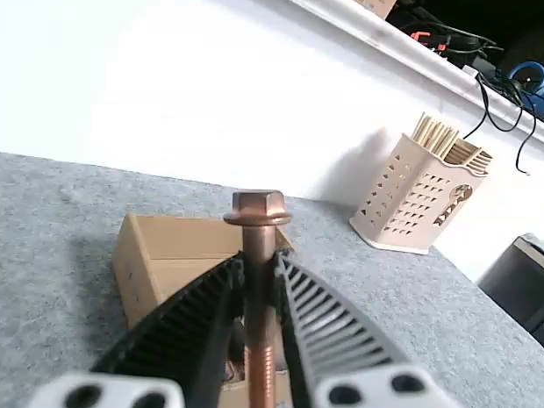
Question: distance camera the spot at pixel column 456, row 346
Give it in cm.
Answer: The camera is 47.9 centimeters from the spot at pixel column 456, row 346.

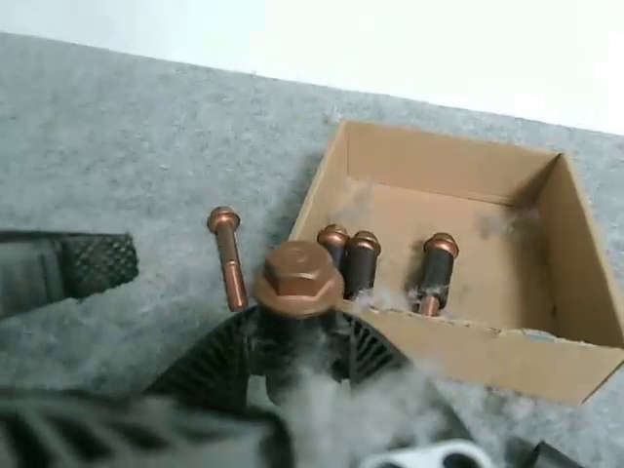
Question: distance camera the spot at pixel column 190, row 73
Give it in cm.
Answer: The camera is 48.6 centimeters from the spot at pixel column 190, row 73.

